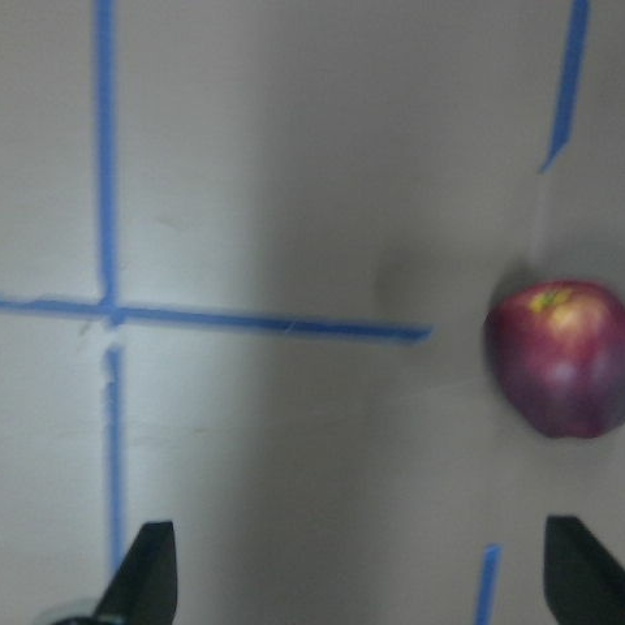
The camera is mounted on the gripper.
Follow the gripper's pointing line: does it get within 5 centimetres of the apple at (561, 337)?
No
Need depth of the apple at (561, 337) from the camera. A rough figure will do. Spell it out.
Twenty-nine centimetres
